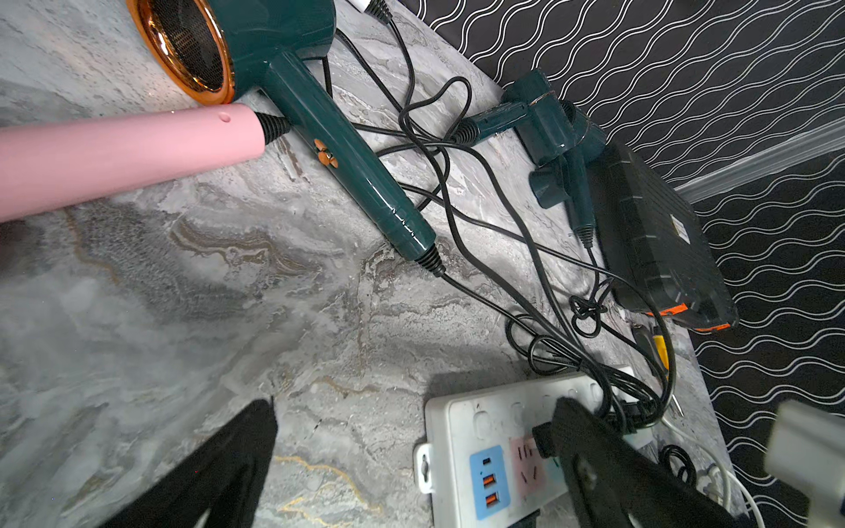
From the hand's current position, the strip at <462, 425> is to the right.
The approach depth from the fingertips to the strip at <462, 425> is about 7cm.
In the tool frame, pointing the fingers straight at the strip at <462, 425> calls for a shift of 3cm right and 10cm down.
